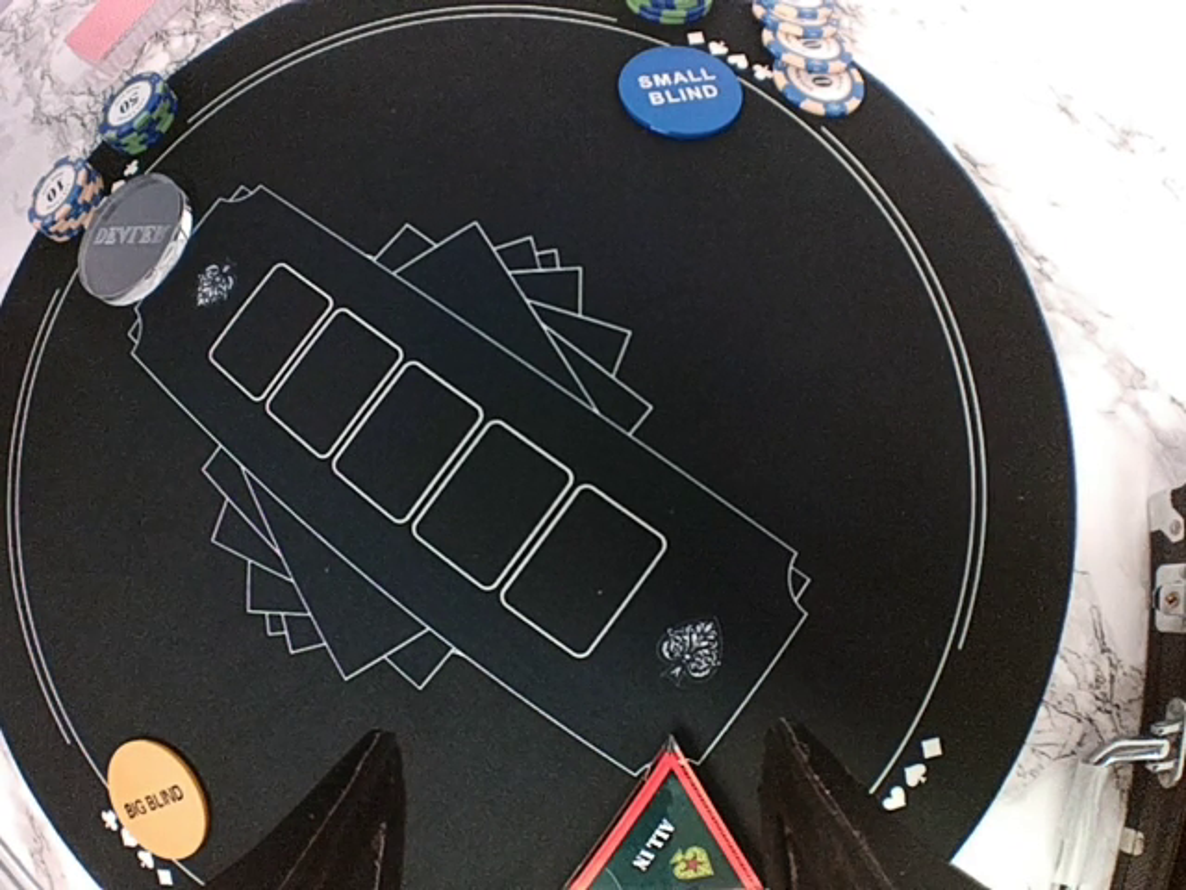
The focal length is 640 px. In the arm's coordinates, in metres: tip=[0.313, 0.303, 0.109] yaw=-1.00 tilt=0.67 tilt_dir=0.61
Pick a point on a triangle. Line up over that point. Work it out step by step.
Triangle: at (669, 842)
Spot straight below the gripper: (592, 676)
Error right in the image ≈ 0.023 m
Error up in the image ≈ -0.056 m
Image right, in the arm's axes = (cos(yaw), sin(yaw)) = (cos(-1.00), sin(-1.00)) = (0.540, -0.841)
Image up, in the arm's axes = (-sin(yaw), cos(yaw)) = (0.841, 0.540)
Move = error right * image right + error up * image up = 0.023 * (0.540, -0.841) + (-0.056) * (0.841, 0.540) = (-0.035, -0.050) m
Goal = tip + move = (0.313, 0.303) + (-0.035, -0.050) = (0.278, 0.253) m
Length of the move = sqrt((-0.035)^2 + (-0.050)^2) = 0.061 m
Lined up before the move (within 0.02 m)? 0.061 >= 0.02, so no
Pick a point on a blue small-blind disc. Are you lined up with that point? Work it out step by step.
Blue small-blind disc: at (677, 91)
Spot straight below the gripper: (592, 676)
Error right in the image ≈ 0.037 m
Error up in the image ≈ 0.211 m
Image right, in the arm's axes = (cos(yaw), sin(yaw)) = (cos(-1.00), sin(-1.00)) = (0.540, -0.841)
Image up, in the arm's axes = (-sin(yaw), cos(yaw)) = (0.841, 0.540)
Move = error right * image right + error up * image up = 0.037 * (0.540, -0.841) + 0.211 * (0.841, 0.540) = (0.197, 0.083) m
Goal = tip + move = (0.313, 0.303) + (0.197, 0.083) = (0.510, 0.386) m
Length of the move = sqrt(0.197^2 + 0.083^2) = 0.214 m
Lined up (within 0.02 m)? 0.214 >= 0.02, so no
